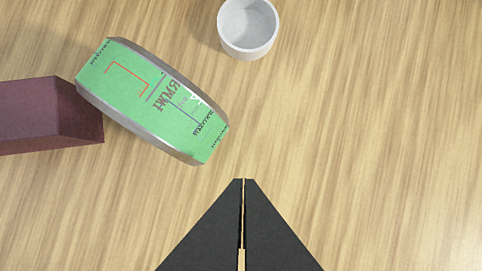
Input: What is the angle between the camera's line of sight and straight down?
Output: Around 6 deg
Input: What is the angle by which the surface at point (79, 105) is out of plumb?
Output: Around 0 deg
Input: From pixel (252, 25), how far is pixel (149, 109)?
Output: Around 5 inches
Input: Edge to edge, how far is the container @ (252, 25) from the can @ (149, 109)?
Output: Around 2 inches
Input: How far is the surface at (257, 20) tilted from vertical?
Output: Around 90 deg
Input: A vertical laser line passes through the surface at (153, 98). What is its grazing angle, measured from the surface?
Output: Around 76 deg
